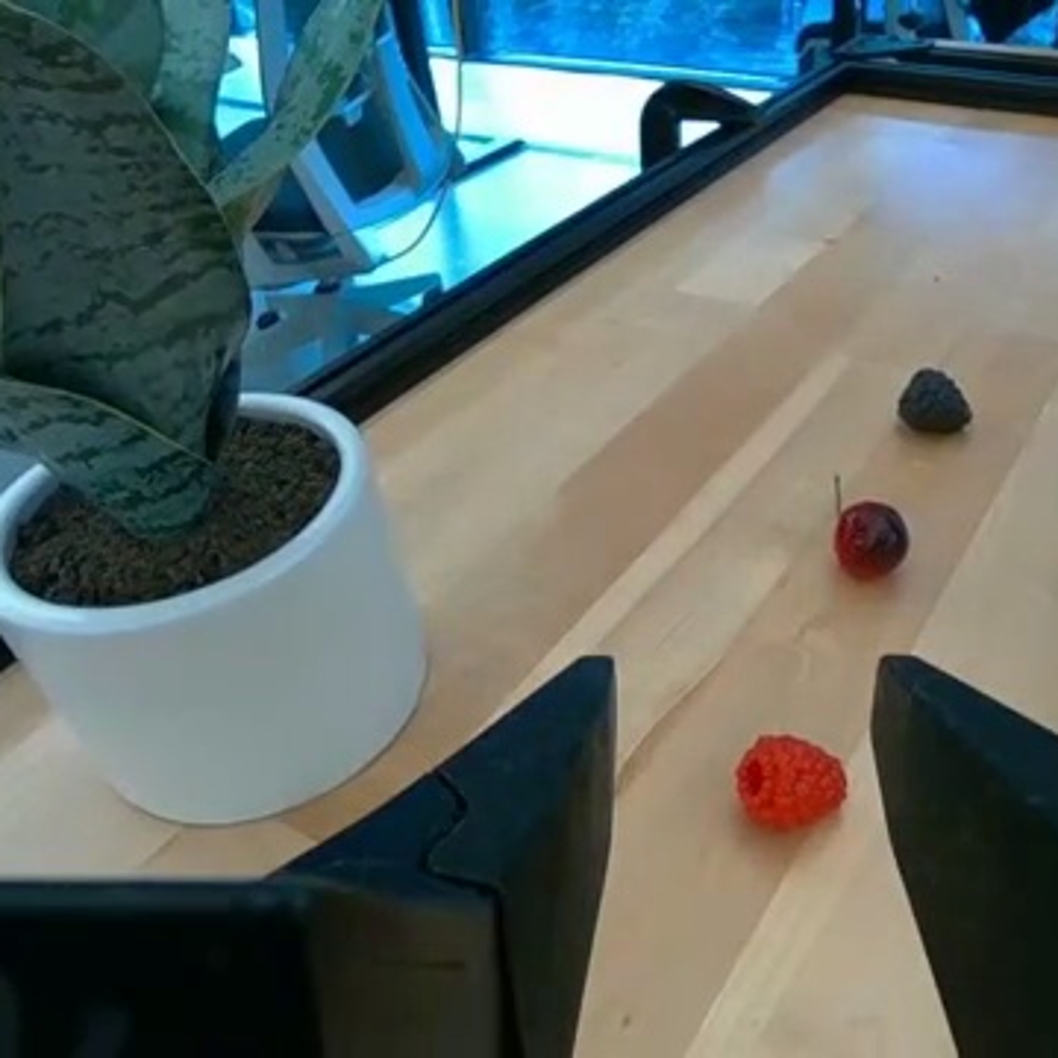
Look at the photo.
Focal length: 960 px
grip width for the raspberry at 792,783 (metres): 0.023
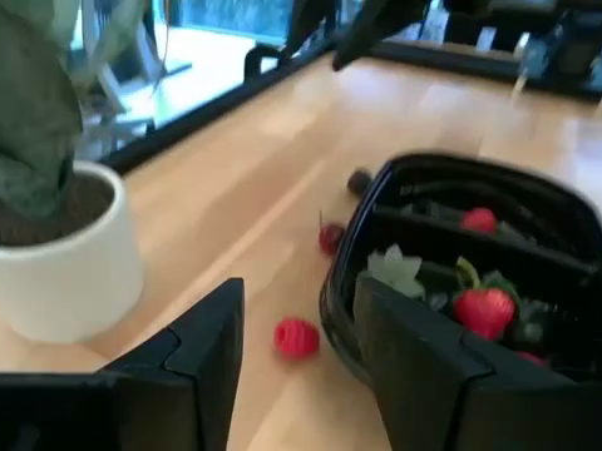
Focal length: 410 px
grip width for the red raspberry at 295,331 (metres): 0.026
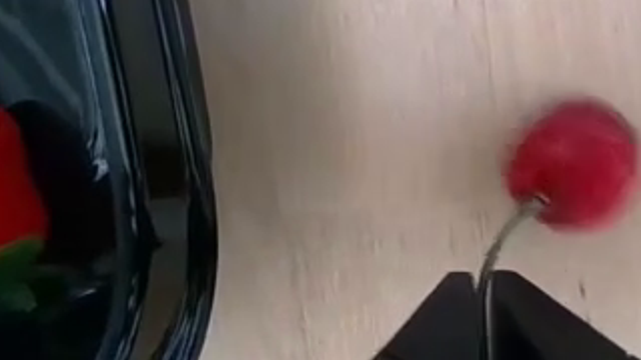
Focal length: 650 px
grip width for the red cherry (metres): 0.022
